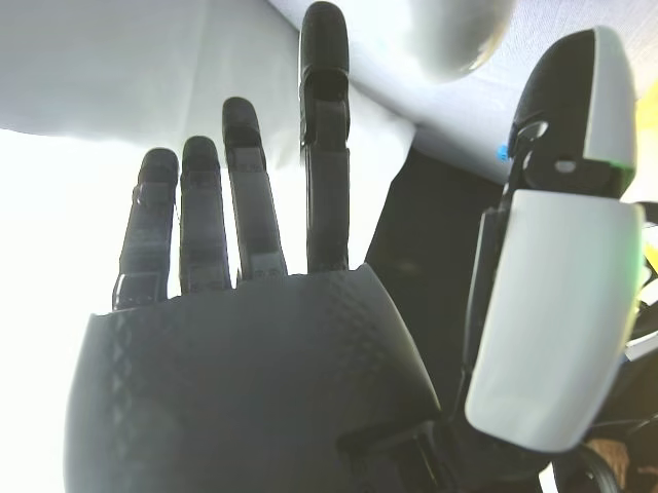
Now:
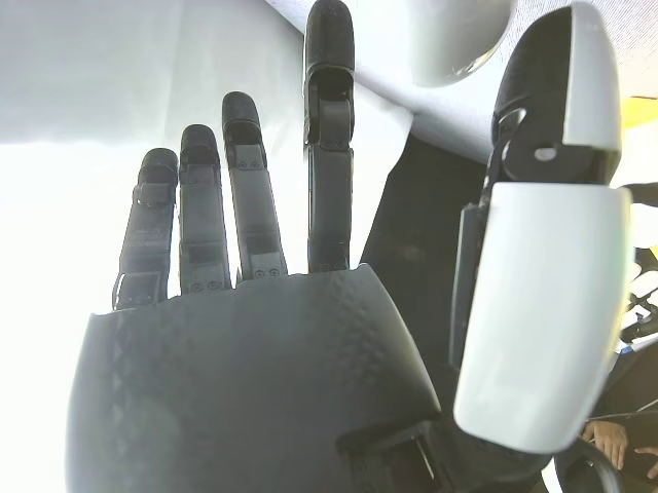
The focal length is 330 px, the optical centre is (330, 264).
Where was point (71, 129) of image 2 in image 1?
[94, 127]
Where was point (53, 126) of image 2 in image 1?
[78, 124]
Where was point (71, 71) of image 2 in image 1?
[98, 72]
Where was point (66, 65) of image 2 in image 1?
[94, 66]
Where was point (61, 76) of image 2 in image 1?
[89, 76]
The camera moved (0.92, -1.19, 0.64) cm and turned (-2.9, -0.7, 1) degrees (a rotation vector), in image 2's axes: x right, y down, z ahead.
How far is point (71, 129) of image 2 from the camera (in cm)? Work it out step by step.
Same point in image 1: (94, 127)
Lens distortion: too large to triangulate
Depth ≈ 19.3 cm
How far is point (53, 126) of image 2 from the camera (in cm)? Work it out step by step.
Same point in image 1: (78, 124)
Lens distortion: too large to triangulate
Depth ≈ 18.5 cm
